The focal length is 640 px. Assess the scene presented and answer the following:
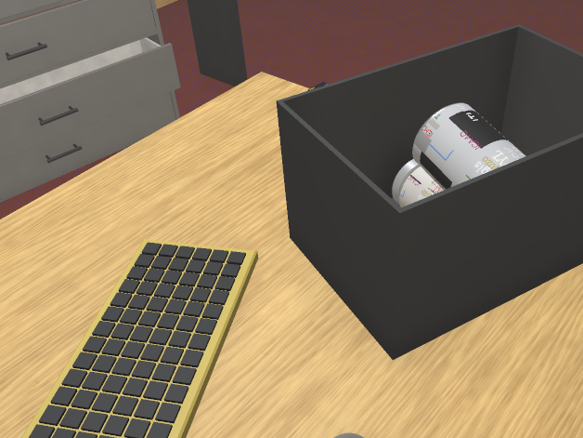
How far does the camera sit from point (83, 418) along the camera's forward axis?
53.0cm

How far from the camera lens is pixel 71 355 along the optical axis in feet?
1.926

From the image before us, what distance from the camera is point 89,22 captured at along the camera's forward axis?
1926 millimetres

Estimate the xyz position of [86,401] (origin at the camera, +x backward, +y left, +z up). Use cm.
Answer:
(-54.1, 17.2, -15.3)

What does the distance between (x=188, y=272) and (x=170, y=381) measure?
132 millimetres

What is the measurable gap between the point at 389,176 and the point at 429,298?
21.8 centimetres

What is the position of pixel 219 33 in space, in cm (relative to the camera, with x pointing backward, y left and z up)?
(-239.5, 26.4, 68.1)

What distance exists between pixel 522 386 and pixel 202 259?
0.335 metres

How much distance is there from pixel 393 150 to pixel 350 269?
0.599 ft

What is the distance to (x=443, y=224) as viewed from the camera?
495 millimetres

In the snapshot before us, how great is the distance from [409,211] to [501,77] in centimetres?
34.0

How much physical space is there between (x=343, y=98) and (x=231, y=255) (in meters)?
0.197

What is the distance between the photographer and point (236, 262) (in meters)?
0.661

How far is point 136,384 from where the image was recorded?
55.1cm

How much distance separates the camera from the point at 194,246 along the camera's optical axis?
2.264 feet

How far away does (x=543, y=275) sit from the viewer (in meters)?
0.619

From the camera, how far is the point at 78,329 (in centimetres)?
62.9

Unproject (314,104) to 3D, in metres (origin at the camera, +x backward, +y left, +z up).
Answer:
(-0.622, -0.022, 0.110)
